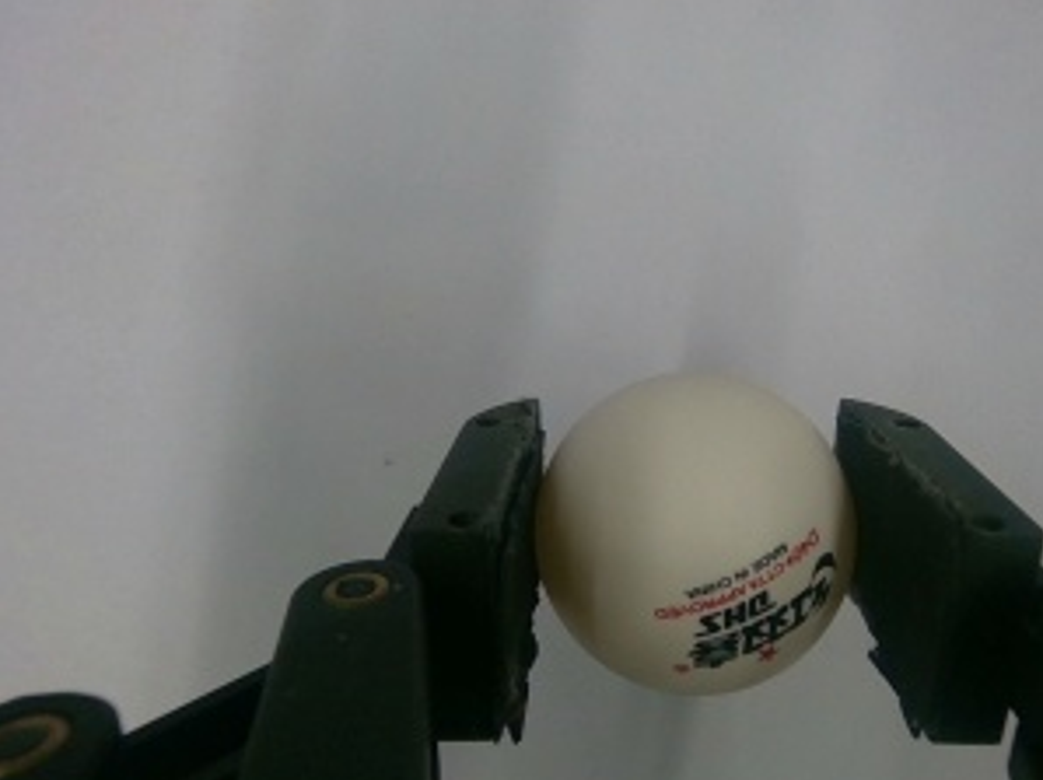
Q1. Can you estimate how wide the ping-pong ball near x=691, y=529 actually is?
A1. The true width of the ping-pong ball near x=691, y=529 is 3.5 centimeters.

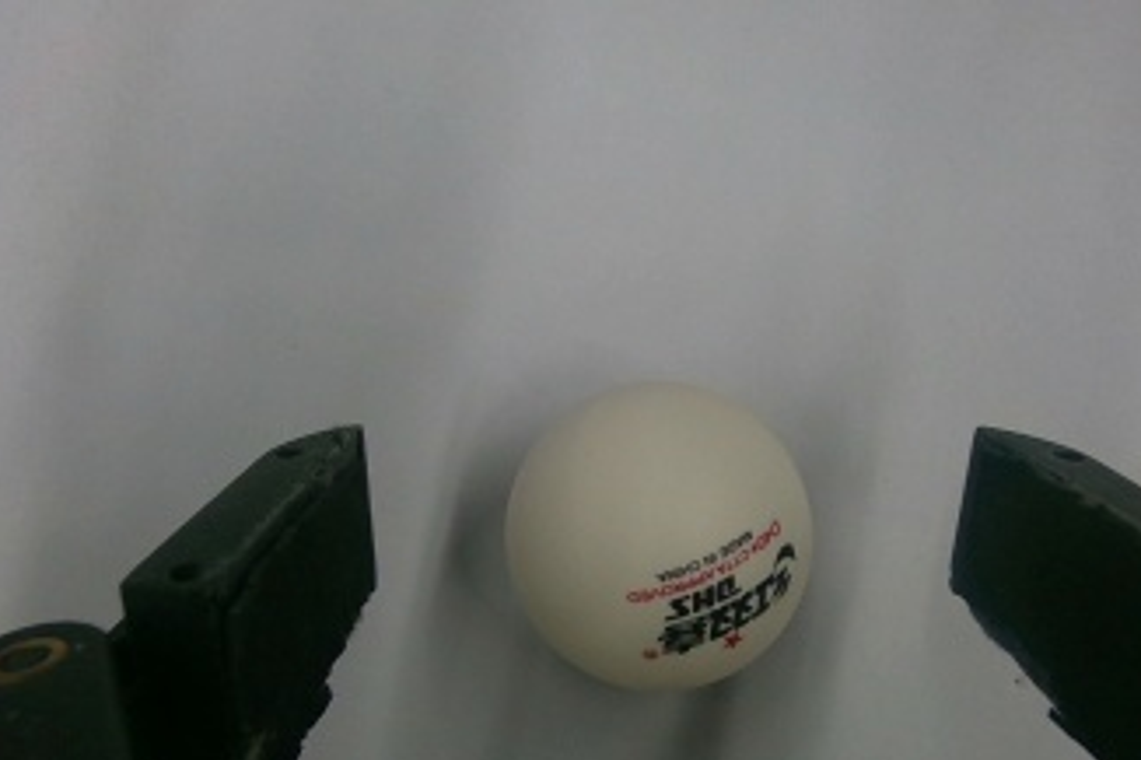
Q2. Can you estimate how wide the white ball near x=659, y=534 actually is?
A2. The true width of the white ball near x=659, y=534 is 3.8 centimeters.

